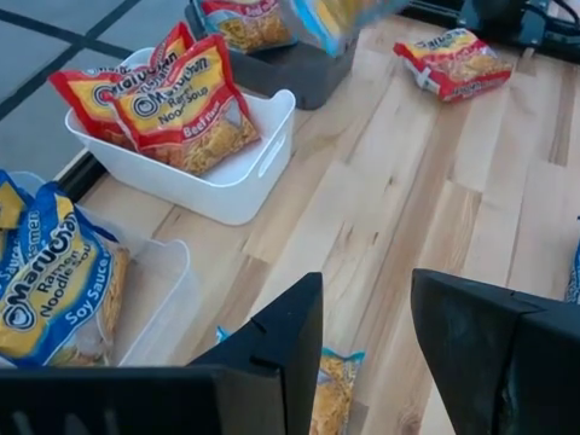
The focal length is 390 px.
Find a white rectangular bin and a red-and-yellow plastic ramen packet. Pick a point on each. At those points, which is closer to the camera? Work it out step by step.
White rectangular bin: at (225, 193), depth ≈ 35.2 cm
Red-and-yellow plastic ramen packet: at (185, 120), depth ≈ 39.4 cm
Depths: 35.2 < 39.4
Answer: white rectangular bin
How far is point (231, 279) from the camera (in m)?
0.381
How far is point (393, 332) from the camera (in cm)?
36.0
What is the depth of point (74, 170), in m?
0.417
